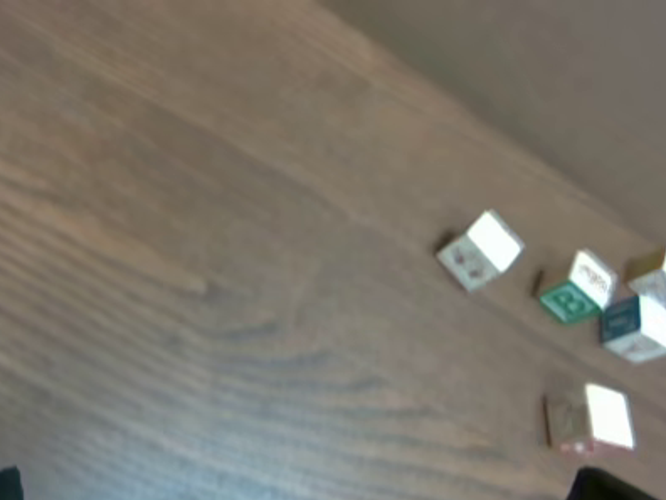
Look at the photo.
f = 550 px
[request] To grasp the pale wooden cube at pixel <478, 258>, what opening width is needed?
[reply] Roughly 4.2 cm
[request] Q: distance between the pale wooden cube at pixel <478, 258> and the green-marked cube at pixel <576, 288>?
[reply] Roughly 7.2 cm
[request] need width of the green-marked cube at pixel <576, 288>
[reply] Roughly 4.5 cm
